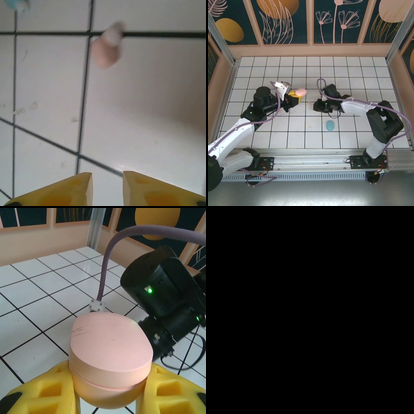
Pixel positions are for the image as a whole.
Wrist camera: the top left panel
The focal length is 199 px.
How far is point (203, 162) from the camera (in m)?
0.114
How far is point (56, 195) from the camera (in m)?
0.070
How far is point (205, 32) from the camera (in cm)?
10.6
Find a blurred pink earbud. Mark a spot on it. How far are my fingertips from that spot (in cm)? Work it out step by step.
Where the fingertips would meet: at (107, 182), depth ~ 9.3 cm
Blurred pink earbud: at (105, 54), depth ~ 14.1 cm
Ahead = object depth - fingertip depth = 14.1 - 9.3 = 4.8 cm
Right of the fingertips ~ -0.1 cm
Down from the fingertips ~ -7.3 cm
Distance = sqrt(ahead**2 + right**2 + down**2) = sqrt(4.8**2 + (-0.1)**2 + (-7.3)**2) = 8.7 cm
